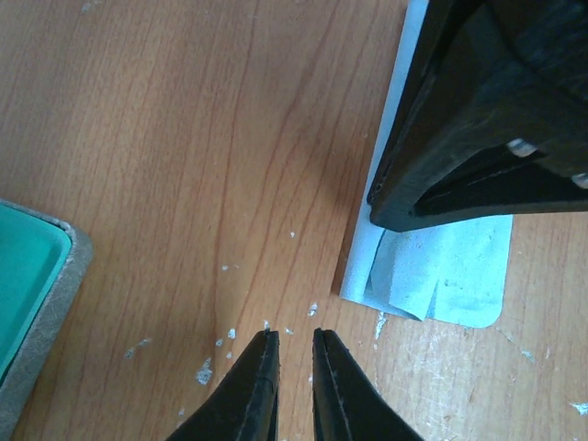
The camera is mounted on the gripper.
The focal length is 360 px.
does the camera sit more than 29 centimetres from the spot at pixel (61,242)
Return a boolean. False
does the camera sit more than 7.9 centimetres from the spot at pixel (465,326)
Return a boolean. True
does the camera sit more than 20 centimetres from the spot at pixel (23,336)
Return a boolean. False
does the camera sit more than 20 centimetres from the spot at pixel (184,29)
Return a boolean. False
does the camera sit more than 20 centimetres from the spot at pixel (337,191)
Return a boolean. False
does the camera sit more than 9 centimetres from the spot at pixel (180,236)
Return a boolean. True
